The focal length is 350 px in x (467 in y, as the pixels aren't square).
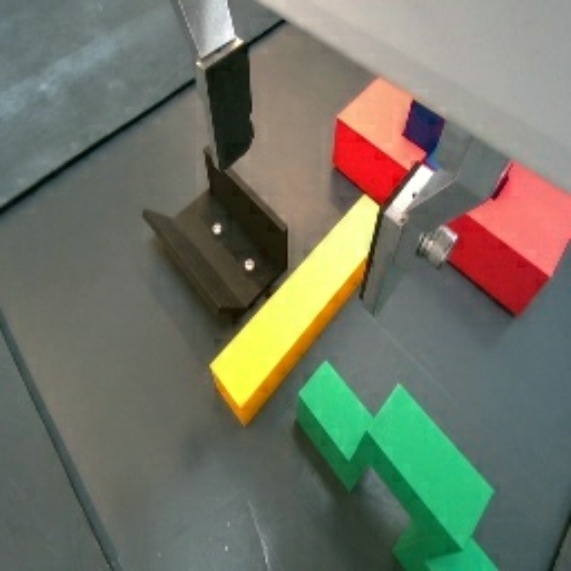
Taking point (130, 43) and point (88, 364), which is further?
point (130, 43)

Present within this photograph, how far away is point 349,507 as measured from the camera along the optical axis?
26.4 cm

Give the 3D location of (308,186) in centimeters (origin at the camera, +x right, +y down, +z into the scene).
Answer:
(3.5, -8.7, 40.7)

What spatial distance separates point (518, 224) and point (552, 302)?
0.080 m

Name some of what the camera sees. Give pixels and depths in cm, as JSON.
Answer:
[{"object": "bar", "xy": [302, 306], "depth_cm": 29.6}]

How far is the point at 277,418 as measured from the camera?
0.963ft

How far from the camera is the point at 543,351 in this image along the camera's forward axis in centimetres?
31.7

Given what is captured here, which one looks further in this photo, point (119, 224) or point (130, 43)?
point (130, 43)

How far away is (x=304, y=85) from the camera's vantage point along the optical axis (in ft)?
1.610

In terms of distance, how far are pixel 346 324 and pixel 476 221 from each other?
136 millimetres

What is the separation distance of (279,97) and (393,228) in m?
0.413

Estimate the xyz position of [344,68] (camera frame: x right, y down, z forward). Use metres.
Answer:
(0.096, -0.240, 0.509)

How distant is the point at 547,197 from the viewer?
324 mm

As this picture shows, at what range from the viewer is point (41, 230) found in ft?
1.254

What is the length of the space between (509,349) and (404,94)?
23.1cm

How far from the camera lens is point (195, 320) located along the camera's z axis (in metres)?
0.334

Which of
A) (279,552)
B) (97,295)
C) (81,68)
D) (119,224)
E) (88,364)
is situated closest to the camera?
(279,552)

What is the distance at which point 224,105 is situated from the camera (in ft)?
0.552
